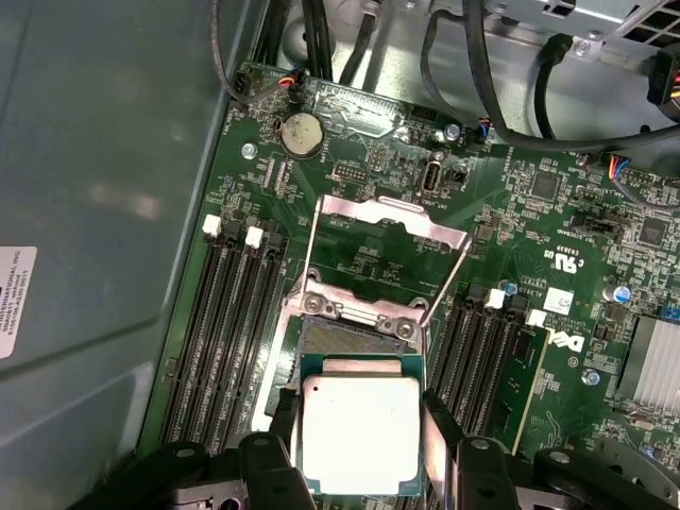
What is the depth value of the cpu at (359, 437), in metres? Roughly 0.147 metres
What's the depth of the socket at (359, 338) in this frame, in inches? Roughly 8.2 inches
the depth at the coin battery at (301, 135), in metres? Roughly 0.206 metres
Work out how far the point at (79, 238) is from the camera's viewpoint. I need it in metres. Roughly 0.127 metres
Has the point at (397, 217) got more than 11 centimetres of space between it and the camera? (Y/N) Y
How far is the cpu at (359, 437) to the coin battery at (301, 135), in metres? Roughly 0.139 metres
